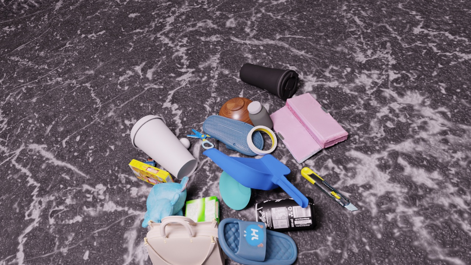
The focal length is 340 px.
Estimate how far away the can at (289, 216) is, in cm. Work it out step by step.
Opposite edges: (255, 217), (314, 212)
Real size across the line of sight ≈ 15.2 cm
Size in the image = sqrt((314 - 255)^2 + (217 - 212)^2) = 59 px
Distance from the camera = focal length * real size / size in the image = 340 * 15.2 / 59 = 87.6 cm
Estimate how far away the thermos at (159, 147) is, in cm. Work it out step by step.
Opposite edges: (140, 118), (188, 176)
Real size across the line of sight ≈ 24.0 cm
Size in the image = sqrt((188 - 140)^2 + (176 - 118)^2) = 75 px
Distance from the camera = focal length * real size / size in the image = 340 * 24.0 / 75 = 108.8 cm
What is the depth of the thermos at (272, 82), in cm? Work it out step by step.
Opposite edges: (242, 65), (296, 89)
Real size across the line of sight ≈ 21.5 cm
Size in the image = sqrt((296 - 242)^2 + (89 - 65)^2) = 59 px
Distance from the camera = focal length * real size / size in the image = 340 * 21.5 / 59 = 123.9 cm
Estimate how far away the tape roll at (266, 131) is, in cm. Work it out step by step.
Opposite edges: (246, 140), (277, 140)
Real size across the line of sight ≈ 9.5 cm
Size in the image = 277 - 246 = 31 px
Distance from the camera = focal length * real size / size in the image = 340 * 9.5 / 31 = 104.2 cm
